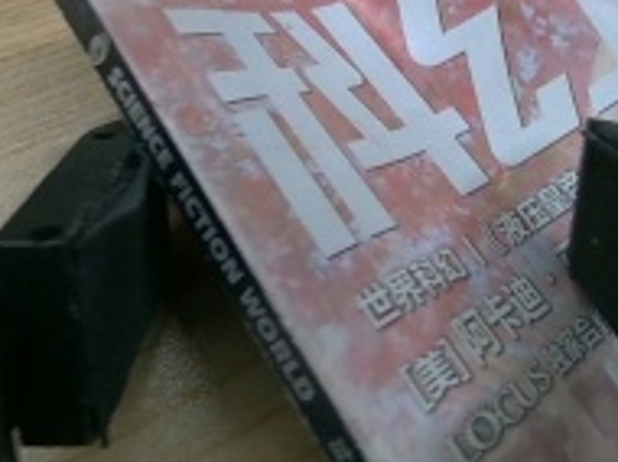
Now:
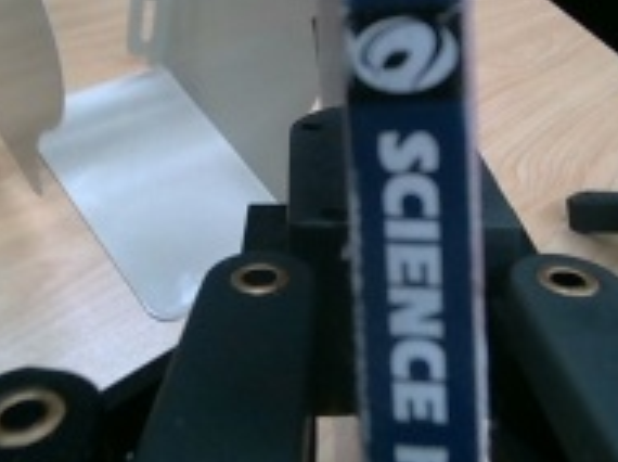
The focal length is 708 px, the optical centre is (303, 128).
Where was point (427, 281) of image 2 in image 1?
moved
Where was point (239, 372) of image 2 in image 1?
on the gripper
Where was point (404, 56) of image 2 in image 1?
moved
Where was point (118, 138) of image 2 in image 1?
out of view
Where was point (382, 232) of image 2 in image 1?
moved
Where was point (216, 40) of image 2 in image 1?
out of view
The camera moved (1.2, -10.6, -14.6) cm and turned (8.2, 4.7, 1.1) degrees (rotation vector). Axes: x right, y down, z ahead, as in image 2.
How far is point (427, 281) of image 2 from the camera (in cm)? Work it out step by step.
Match in image 1: it moved, so can't triangulate
Depth ≈ 4.9 cm
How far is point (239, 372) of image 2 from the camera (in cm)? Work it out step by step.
Match in image 1: it moves with the camera, so can't triangulate
Depth ≈ 6.0 cm
